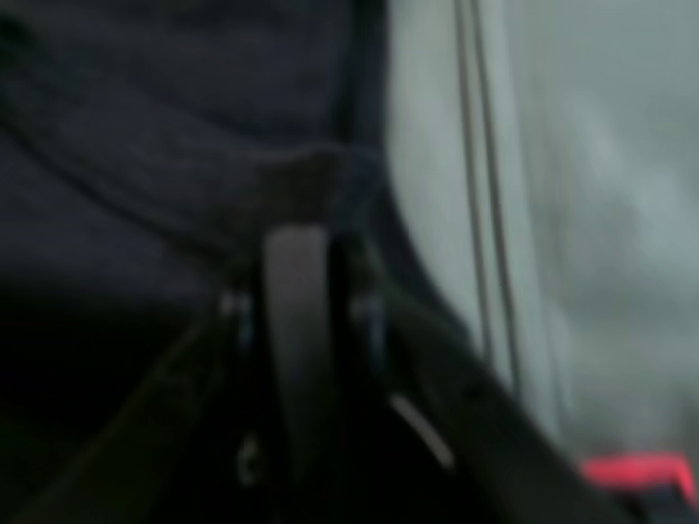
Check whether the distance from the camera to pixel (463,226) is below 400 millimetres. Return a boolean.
true
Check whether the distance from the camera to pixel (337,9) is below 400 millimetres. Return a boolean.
true
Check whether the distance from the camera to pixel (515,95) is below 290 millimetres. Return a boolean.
true
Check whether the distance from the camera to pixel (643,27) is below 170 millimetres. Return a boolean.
false
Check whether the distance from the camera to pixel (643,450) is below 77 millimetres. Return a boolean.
false
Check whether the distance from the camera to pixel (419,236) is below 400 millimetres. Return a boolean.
true
